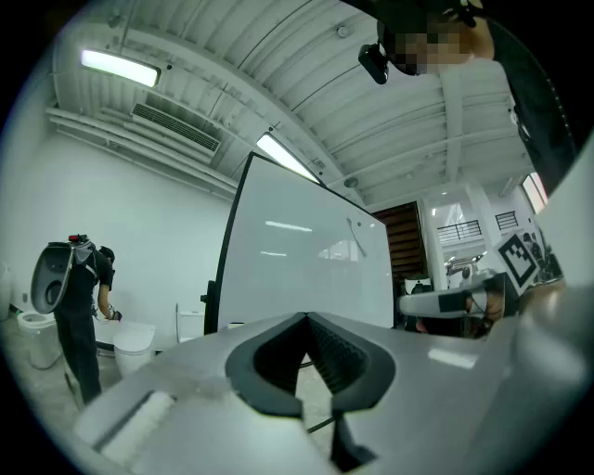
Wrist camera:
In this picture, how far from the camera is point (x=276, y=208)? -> Around 57.4 centimeters
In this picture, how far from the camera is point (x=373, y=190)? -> Around 225.9 centimeters
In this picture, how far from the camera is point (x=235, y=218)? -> Around 47.0 centimeters
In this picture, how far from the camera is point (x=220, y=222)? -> Around 215.9 centimeters
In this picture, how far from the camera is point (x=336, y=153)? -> Around 171.0 centimeters
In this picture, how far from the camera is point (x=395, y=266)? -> Around 311.4 centimeters
